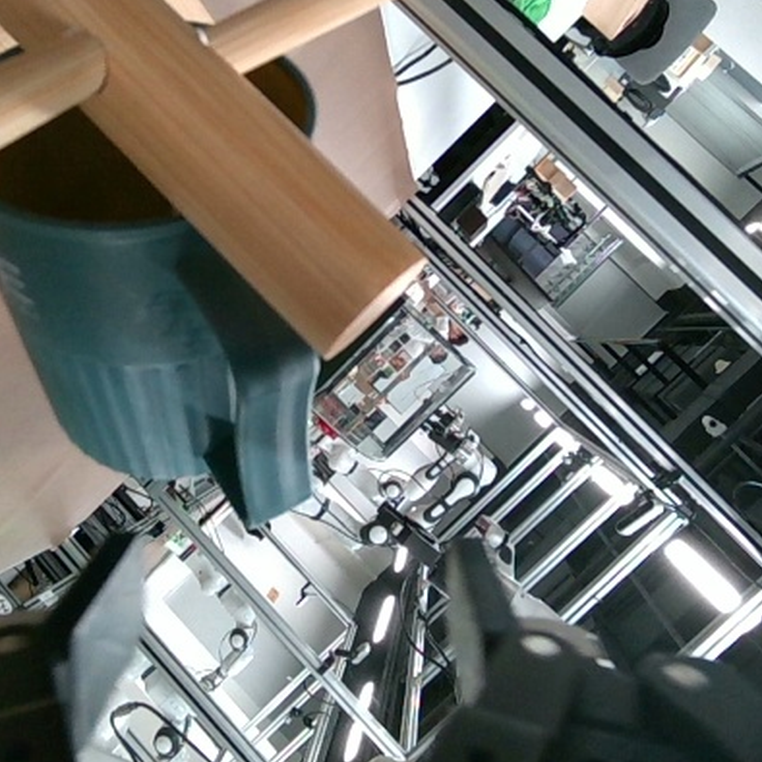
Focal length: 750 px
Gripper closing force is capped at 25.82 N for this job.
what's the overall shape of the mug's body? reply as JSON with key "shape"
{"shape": "cylindrical"}

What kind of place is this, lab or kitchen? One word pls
Lab

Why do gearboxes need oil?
Oil reduces friction and wear between the gear teeth and helps carry heat away.

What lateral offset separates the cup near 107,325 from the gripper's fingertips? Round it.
From here, 4 cm to the left.

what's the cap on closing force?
25.82 N

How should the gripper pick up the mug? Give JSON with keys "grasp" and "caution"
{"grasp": "close on the handle", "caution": "avoid bumping the wooden piece in front of the mug"}

